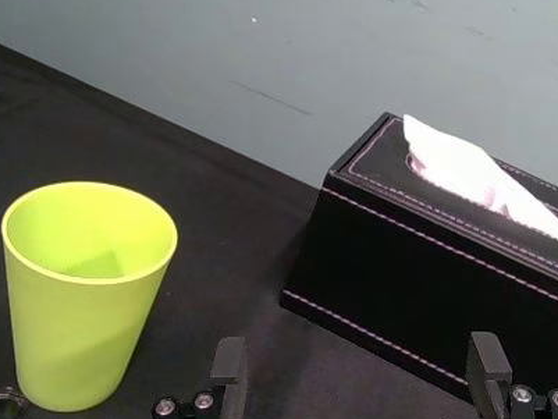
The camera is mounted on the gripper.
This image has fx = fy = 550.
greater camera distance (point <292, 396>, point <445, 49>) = point <445, 49>
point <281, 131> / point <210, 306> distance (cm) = 45.0
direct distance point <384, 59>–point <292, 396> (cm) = 46.6
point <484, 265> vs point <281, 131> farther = point <281, 131>
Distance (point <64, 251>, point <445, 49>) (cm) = 50.0
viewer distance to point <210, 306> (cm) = 31.6
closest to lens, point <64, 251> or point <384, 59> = point <64, 251>
